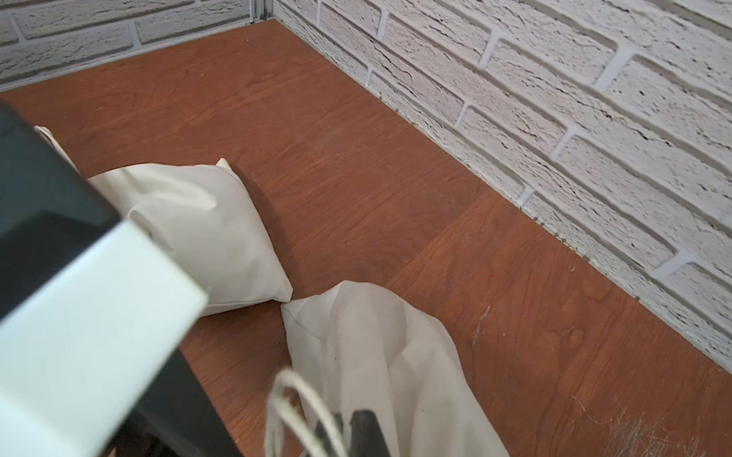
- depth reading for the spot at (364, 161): 53.6 cm
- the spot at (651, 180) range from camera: 42.8 cm
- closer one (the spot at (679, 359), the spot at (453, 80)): the spot at (679, 359)
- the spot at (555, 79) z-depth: 44.6 cm
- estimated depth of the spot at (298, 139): 53.7 cm
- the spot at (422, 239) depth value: 47.1 cm
